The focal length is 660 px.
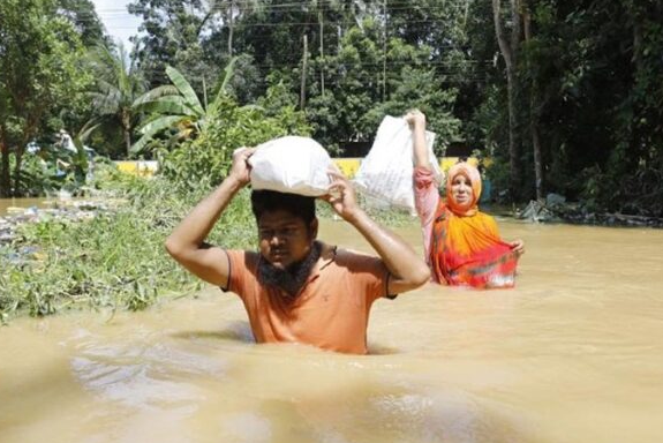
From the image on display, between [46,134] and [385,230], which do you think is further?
[46,134]

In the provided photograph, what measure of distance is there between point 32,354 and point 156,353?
2.18 feet

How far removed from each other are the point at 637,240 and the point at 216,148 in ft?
20.3

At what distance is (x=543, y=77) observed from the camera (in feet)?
47.4

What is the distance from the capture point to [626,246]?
8.56m

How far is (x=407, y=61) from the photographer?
29.2m

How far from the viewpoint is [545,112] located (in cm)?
1477

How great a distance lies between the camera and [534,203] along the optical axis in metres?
13.3

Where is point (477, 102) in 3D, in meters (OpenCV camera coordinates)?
(6.70, -5.45, 30.21)

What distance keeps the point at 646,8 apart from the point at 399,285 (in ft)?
40.9

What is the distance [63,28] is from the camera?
51.0ft

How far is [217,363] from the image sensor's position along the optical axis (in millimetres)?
2762

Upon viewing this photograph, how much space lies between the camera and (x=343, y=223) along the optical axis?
39.6 ft

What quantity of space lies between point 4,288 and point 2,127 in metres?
13.2

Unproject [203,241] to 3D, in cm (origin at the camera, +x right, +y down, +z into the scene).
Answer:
(-48, 8, 250)

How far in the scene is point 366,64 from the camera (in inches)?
1156

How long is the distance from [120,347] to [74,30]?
14.5 meters

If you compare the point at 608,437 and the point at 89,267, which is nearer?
the point at 608,437

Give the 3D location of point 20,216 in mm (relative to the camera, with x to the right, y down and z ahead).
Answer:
(-4812, -78, 10254)

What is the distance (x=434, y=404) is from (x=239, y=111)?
30.1ft

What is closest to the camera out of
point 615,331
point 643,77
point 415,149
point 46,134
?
point 615,331

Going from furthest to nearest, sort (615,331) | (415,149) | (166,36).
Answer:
(166,36) > (415,149) > (615,331)

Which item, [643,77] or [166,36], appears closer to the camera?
[643,77]
